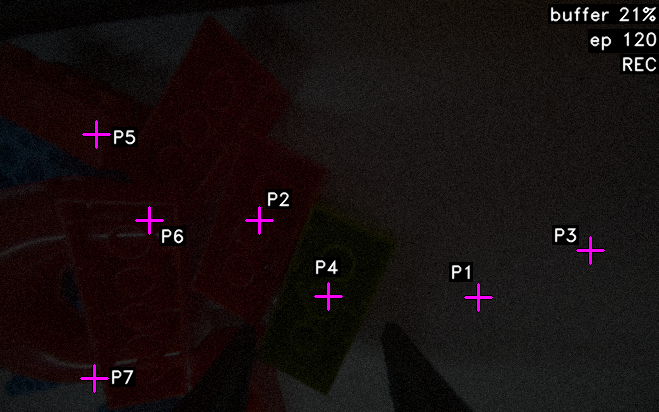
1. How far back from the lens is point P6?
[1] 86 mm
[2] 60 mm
[1]
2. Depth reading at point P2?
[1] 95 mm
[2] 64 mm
[1]
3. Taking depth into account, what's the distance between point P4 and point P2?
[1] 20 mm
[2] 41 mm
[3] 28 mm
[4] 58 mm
[2]
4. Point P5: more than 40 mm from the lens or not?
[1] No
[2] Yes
[2]
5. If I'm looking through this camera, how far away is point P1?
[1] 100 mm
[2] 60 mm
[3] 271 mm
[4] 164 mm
[1]
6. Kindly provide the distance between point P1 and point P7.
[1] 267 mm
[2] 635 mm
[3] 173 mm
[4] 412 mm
[3]
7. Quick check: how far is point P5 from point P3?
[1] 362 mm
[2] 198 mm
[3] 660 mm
[2]
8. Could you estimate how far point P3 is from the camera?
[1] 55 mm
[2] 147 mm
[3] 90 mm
[3]
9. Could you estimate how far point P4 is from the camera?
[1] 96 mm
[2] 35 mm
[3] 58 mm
[1]
